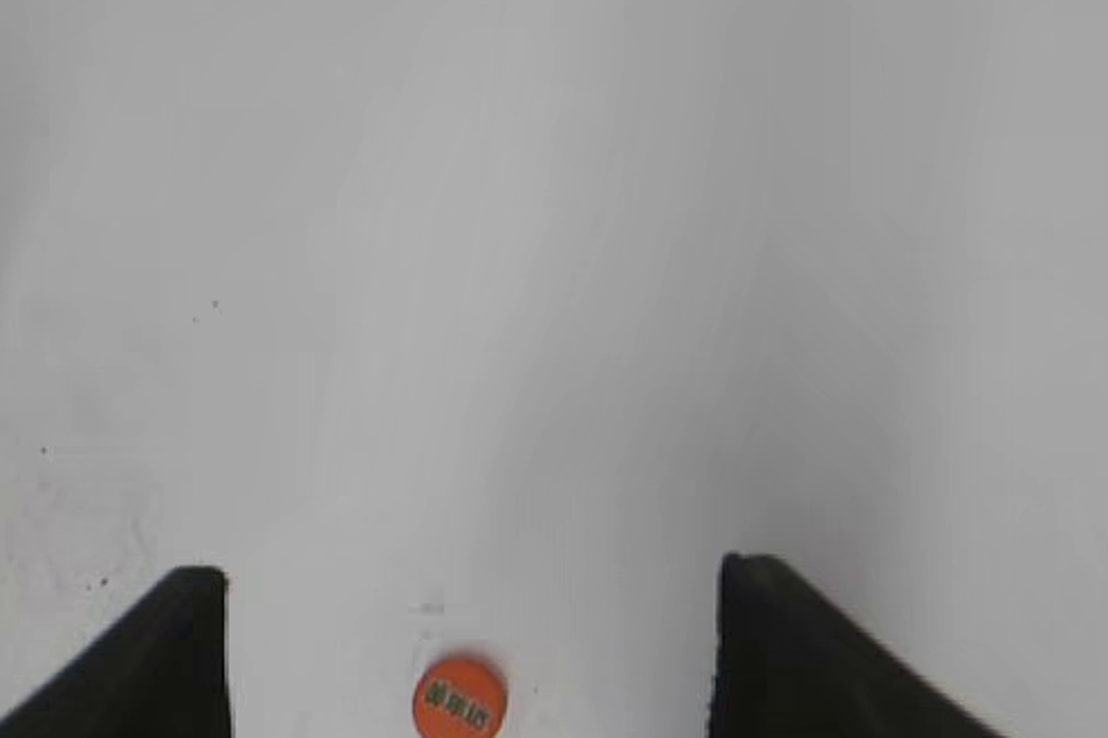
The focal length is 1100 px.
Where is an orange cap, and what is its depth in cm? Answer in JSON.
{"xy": [458, 705], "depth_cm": 34.0}
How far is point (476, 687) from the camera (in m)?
0.34
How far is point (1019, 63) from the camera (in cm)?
38.2
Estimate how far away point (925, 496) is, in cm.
35.5
